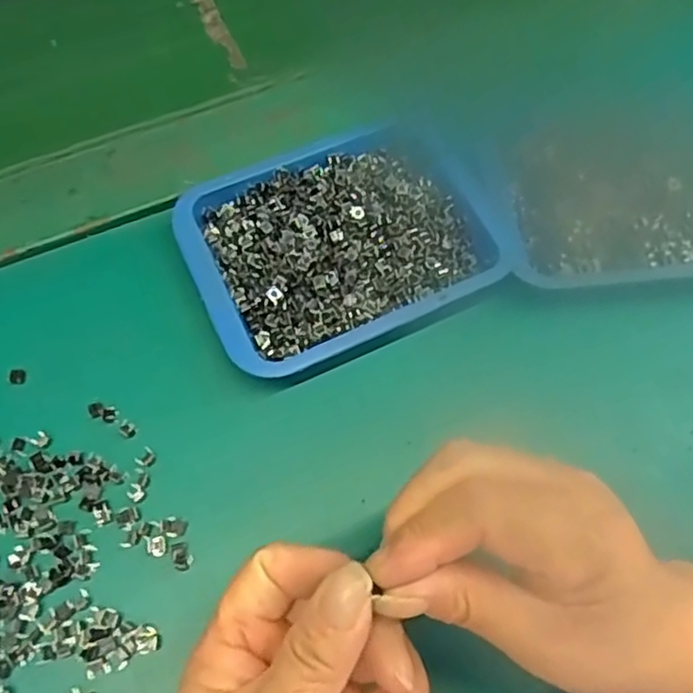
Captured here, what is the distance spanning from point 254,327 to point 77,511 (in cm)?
11.8

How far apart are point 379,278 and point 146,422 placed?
0.136 metres

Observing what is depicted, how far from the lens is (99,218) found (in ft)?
1.195

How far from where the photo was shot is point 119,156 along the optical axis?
37.8cm

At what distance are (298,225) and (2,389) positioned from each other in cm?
16.9

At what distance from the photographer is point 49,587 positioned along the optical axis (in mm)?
291

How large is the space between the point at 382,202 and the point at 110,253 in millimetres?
149

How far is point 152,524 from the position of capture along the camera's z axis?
0.303 meters

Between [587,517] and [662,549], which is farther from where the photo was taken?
[662,549]

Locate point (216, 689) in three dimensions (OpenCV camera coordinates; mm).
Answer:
(-40, 106, 206)

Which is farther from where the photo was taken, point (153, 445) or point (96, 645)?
point (153, 445)

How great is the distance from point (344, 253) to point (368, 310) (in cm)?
3.2

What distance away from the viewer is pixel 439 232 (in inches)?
13.96

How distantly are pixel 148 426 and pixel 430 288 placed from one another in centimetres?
15.7

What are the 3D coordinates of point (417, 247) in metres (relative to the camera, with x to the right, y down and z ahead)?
(0.037, -0.052, 0.348)

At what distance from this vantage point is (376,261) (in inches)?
13.56

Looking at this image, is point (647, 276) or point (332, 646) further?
point (647, 276)

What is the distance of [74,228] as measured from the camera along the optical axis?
0.360 metres

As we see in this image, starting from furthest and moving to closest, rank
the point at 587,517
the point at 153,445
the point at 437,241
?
1. the point at 437,241
2. the point at 153,445
3. the point at 587,517

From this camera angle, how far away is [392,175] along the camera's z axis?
1.203 feet

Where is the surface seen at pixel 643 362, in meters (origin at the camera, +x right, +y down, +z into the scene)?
(0.152, 0.008, 0.339)

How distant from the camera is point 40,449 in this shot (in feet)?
1.030

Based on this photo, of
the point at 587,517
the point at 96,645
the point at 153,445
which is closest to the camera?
the point at 587,517
